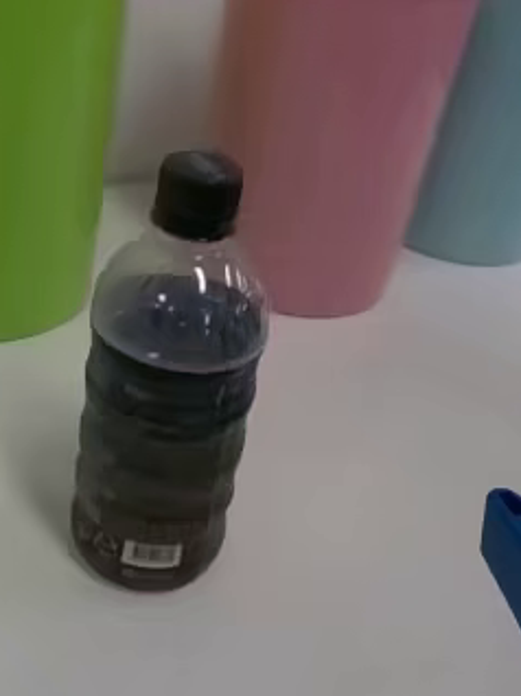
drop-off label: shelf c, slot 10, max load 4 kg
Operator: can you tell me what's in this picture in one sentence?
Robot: a clear plastic bottle with a black cap and dark liquid stands on a white surface in front of green, pink and light blue bins.
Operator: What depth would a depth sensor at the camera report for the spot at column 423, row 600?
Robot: 15.4 inches
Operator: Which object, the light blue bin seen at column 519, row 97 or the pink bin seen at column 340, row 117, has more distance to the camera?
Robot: the light blue bin
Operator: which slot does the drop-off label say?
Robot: slot 10
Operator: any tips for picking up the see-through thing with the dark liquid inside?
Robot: grip it gently around the middle and keep it upright so the thin plastic doesn't get crushed.
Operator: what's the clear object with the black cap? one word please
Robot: bottle
